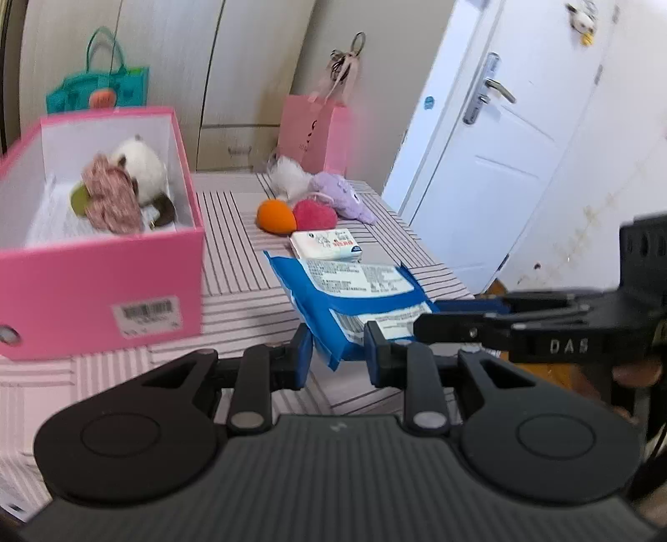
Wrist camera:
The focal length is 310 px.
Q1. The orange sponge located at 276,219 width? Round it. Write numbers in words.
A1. five centimetres

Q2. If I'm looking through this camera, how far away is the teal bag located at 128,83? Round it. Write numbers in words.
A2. sixty centimetres

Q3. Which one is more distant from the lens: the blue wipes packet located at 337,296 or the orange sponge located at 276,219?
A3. the orange sponge

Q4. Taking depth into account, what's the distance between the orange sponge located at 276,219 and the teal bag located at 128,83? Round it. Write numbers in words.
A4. sixty-nine centimetres

